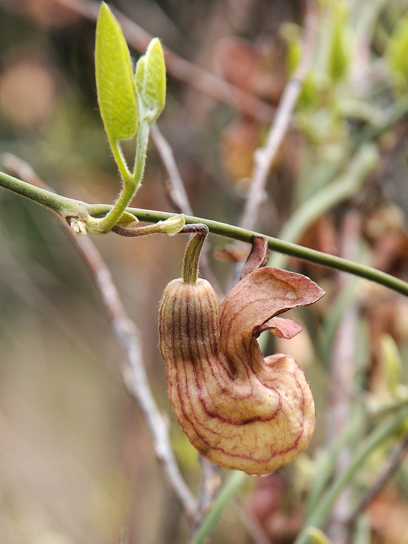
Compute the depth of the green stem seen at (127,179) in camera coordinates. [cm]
It's roughly 12.3 centimetres from the lens.

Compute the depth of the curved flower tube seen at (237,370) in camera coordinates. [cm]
It's roughly 14.1 centimetres from the lens.

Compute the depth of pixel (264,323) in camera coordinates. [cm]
It's roughly 14.0 centimetres from the lens.

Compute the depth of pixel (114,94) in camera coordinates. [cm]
It's roughly 12.1 centimetres from the lens.

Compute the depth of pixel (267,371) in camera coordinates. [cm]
It's roughly 14.5 centimetres from the lens.

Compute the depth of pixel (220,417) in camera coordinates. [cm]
It's roughly 13.6 centimetres from the lens.

